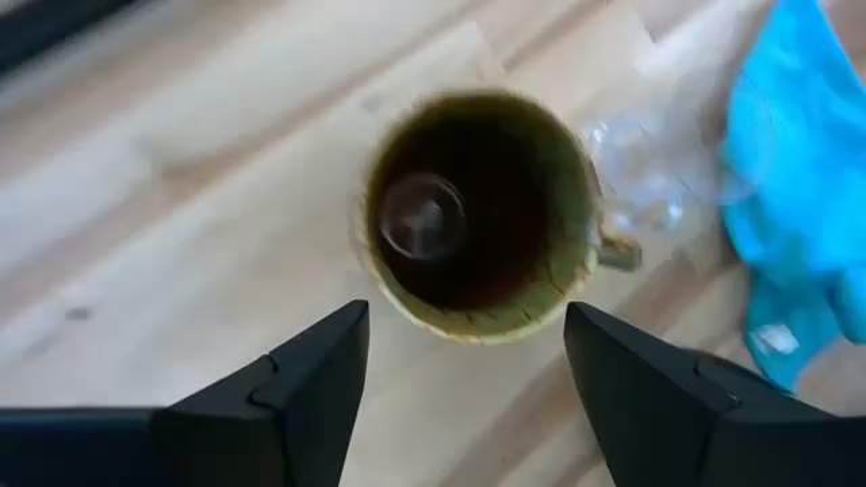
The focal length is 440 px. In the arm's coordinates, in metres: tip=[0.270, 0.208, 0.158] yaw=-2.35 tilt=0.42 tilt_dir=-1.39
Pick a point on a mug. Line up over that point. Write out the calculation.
Mug: at (485, 245)
Spot straight below the gripper: (415, 291)
Error right in the image ≈ 0.060 m
Error up in the image ≈ 0.019 m
Image right, in the arm's axes = (cos(yaw), sin(yaw)) = (cos(-2.35), sin(-2.35)) = (-0.703, -0.711)
Image up, in the arm's axes = (-sin(yaw), cos(yaw)) = (0.711, -0.703)
Move = error right × image right + error up × image up = 0.060 × (-0.703, -0.711) + 0.019 × (0.711, -0.703) = (-0.029, -0.056) m
New position = tip + move = (0.270, 0.208) + (-0.029, -0.056) = (0.241, 0.152) m
Distance to move = √((-0.029)² + (-0.056)²) = 0.063 m
Lined up before moving (within 0.02 m)? 0.063 ≥ 0.02, so no
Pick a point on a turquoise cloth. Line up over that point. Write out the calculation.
Turquoise cloth: at (799, 223)
Spot straight below the gripper: (415, 291)
Error right in the image ≈ 0.318 m
Error up in the image ≈ 0.033 m
Image right, in the arm's axes = (cos(yaw), sin(yaw)) = (cos(-2.35), sin(-2.35)) = (-0.703, -0.711)
Image up, in the arm's axes = (-sin(yaw), cos(yaw)) = (0.711, -0.703)
Move = error right × image right + error up × image up = 0.318 × (-0.703, -0.711) + 0.033 × (0.711, -0.703) = (-0.200, -0.249) m
New position = tip + move = (0.270, 0.208) + (-0.200, -0.249) = (0.070, -0.041) m
Distance to move = √((-0.200)² + (-0.249)²) = 0.319 m
Lined up before moving (within 0.02 m)? 0.319 ≥ 0.02, so no
